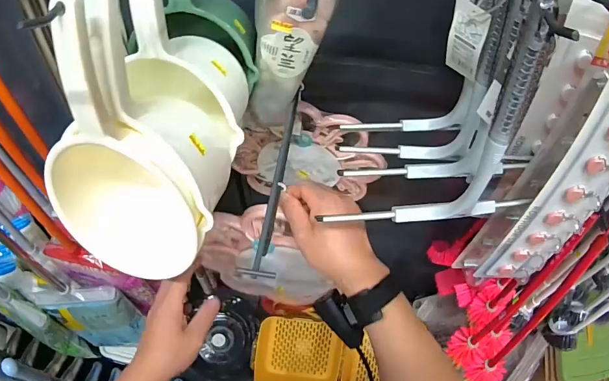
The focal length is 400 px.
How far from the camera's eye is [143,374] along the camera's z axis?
15.00 inches

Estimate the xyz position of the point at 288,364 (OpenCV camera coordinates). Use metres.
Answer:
(-0.035, 0.508, 1.093)

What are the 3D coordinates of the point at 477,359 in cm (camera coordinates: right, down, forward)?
(38.7, 36.9, 76.1)

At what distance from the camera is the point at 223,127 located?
1.260ft

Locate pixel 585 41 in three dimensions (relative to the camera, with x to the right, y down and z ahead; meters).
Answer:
(0.284, -0.136, 0.302)

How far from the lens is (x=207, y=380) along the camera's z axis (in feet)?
3.736

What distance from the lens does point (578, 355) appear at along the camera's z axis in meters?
0.969

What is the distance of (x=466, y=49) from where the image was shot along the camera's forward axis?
0.301m

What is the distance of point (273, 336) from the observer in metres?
1.102

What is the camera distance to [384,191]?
0.998m

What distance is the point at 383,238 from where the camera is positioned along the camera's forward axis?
115.4cm

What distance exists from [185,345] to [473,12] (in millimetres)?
437

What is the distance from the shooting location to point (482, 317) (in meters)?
0.816
